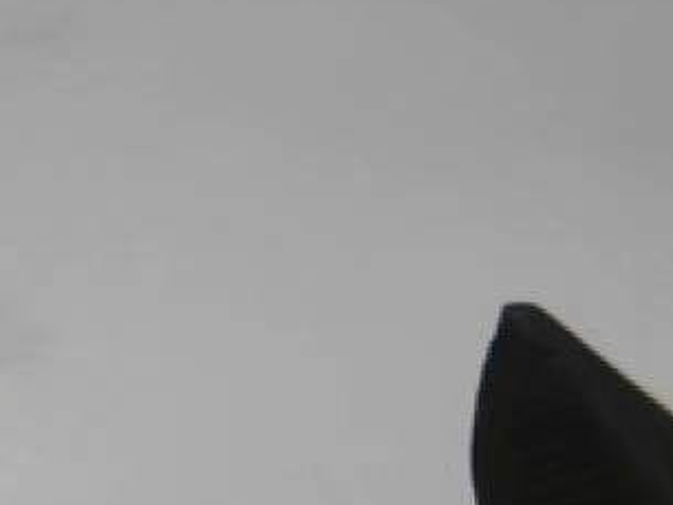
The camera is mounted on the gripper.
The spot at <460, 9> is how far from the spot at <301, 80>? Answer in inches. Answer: About 3.2 inches apart.
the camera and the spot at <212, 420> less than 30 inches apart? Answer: yes
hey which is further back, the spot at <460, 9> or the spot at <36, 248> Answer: Looks like the spot at <460, 9>.
